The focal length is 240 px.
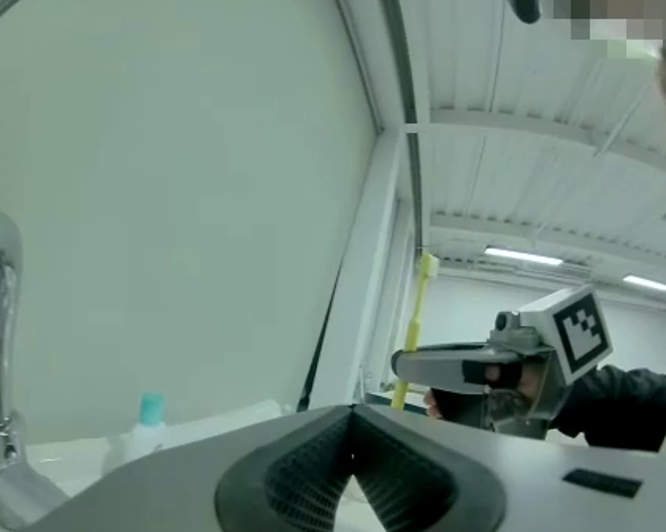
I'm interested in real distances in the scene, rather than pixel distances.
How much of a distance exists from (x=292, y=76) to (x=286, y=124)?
0.596ft

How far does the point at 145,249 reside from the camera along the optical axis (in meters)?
0.41

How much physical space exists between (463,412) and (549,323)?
0.359 feet

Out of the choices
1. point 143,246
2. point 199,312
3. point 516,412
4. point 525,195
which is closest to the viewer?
point 516,412

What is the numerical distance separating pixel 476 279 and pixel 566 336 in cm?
439.0

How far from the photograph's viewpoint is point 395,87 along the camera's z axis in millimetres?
1338

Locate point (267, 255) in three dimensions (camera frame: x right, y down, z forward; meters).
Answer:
(-0.219, -0.036, 0.786)

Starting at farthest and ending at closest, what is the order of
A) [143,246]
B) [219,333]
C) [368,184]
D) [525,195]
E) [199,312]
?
[525,195]
[368,184]
[219,333]
[199,312]
[143,246]

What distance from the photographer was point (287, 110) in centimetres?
74.5

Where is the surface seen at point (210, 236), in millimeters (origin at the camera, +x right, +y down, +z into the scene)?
(-301, -76, 559)

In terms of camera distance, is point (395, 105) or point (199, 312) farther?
point (395, 105)

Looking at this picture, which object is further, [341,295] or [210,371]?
[341,295]

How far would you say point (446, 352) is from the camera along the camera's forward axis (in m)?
0.18

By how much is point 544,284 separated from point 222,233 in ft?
15.13

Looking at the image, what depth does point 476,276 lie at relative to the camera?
3698 millimetres

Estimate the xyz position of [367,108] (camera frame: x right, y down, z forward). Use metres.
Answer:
(0.208, -1.040, 1.425)

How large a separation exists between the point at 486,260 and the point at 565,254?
130.0 cm

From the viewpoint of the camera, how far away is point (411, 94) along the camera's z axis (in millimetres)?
1570

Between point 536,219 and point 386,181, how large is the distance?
7.863 feet

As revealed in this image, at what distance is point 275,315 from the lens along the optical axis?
0.88 m

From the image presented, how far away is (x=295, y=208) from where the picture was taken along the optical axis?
2.960 ft

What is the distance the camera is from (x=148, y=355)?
0.42m

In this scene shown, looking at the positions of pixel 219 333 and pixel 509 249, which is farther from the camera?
pixel 509 249
